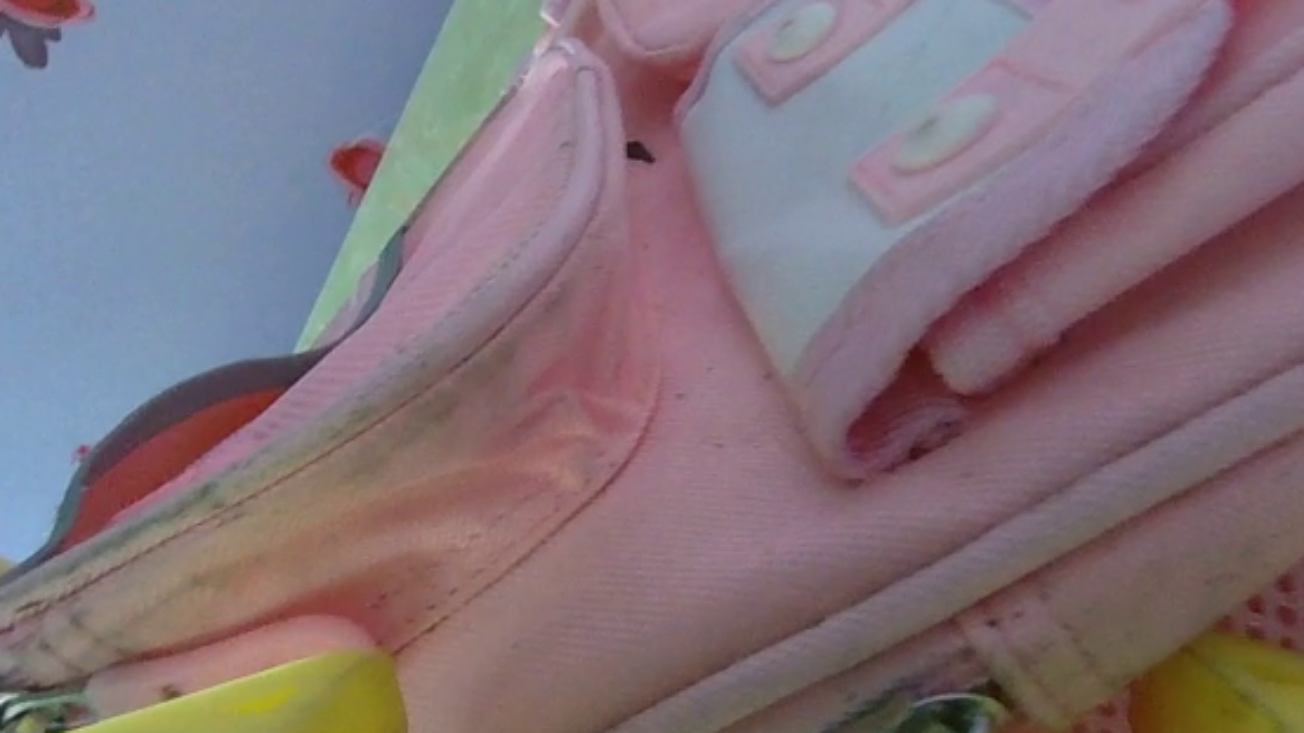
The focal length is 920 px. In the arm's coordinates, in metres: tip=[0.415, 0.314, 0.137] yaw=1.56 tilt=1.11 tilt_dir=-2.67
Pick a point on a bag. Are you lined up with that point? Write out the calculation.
Bag: pixel (1026, 333)
Going straight down, the gripper lands at: (764, 681)
Gap right in the image ~ 0.033 m
Gap up in the image ~ 0.030 m
Image right, in the arm's axes = (cos(yaw), sin(yaw)) = (cos(1.56), sin(1.56)) = (0.011, 1.000)
Image up, in the arm's axes = (-sin(yaw), cos(yaw)) = (-1.000, 0.011)
Move = gap right * image right + gap up * image up = 0.033 * (0.011, 1.000) + 0.030 * (-1.000, 0.011) = (-0.030, 0.033) m
New position = tip + move = (0.415, 0.314) + (-0.030, 0.033) = (0.385, 0.347) m
Length of the move = sqrt((-0.030)**2 + 0.033**2) = 0.045 m
Lined up (within 0.02 m)? 0.045 >= 0.02, so no
